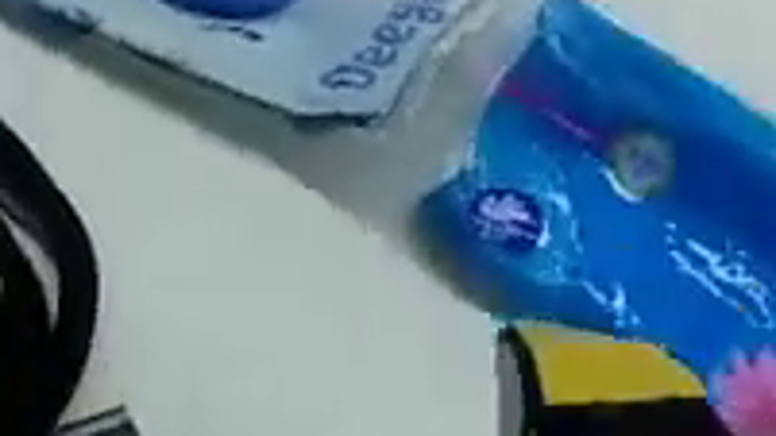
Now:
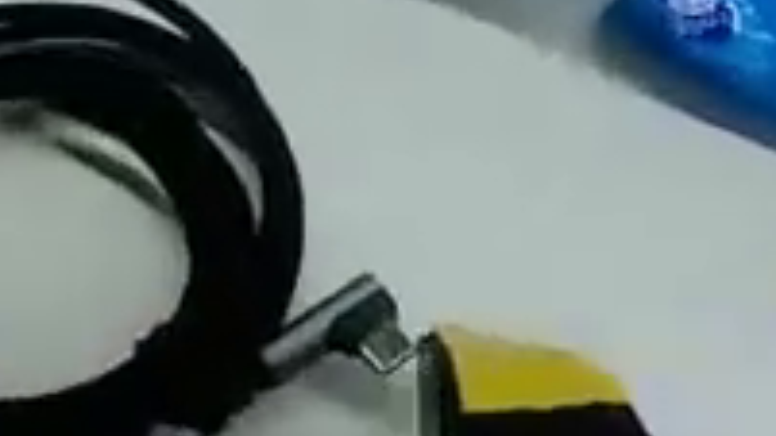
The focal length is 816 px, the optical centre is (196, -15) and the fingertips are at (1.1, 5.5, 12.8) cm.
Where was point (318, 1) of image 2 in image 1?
[165, 146]
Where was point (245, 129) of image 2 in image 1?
[56, 246]
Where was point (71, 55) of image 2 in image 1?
out of view
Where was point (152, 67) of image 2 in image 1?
out of view
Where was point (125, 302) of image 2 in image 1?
out of view
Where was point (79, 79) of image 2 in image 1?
out of view
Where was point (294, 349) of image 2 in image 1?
out of view
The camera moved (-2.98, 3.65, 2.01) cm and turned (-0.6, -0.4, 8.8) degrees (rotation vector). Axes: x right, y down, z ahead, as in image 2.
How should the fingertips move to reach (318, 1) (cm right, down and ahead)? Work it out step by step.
Same point in image 1: (165, 146)
Lens distortion: small
With the camera's turn undone = (165, 146) rotated by (0.6, 0.4, -8.8) degrees = (195, 140)
Shift in y = 140 - 1 = 139 px
Pixels from centre = 140 - (-15) = 155 px
Depth = (focal length * move down - pixels from centre * move ahead) / shift = (816 * 3.65 - 155 * 2.01) / 139 = (2978.4 - 311.55) / 139 = 2666.85 / 139 = 19.2 cm
Right of the camera = (x - centre x) * depth / focal length = (318 - 196) * 19.2 / 816 = 2.9 cm
Down from the camera = (y - centre y) * depth / focal length = (1 - (-15)) * 19.2 / 816 = 0.4 cm
Offset = (right, down, depth) - fingertips = (2.9, 0.4, 19.2) - (1.1, 5.5, 12.8) = (1.8, -5.1, 6.4) cm
Between the fingers? no
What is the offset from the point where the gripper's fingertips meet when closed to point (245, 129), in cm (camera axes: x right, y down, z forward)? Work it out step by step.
Same point in image 1: (56, 246)
Lens distortion: too large to triangulate
Depth by eye ≈ 15.7 cm
Right of the camera = (x - centre x) * depth / focal length = (245 - 196) * 15.7 / 816 = 0.9 cm
Down from the camera = (y - centre y) * depth / focal length = (129 - (-15)) * 15.7 / 816 = 2.8 cm
Offset = (right, down, depth) - fingertips = (0.9, 2.8, 15.7) - (1.1, 5.5, 12.8) = (-0.2, -2.7, 2.9) cm
Between the fingers? no
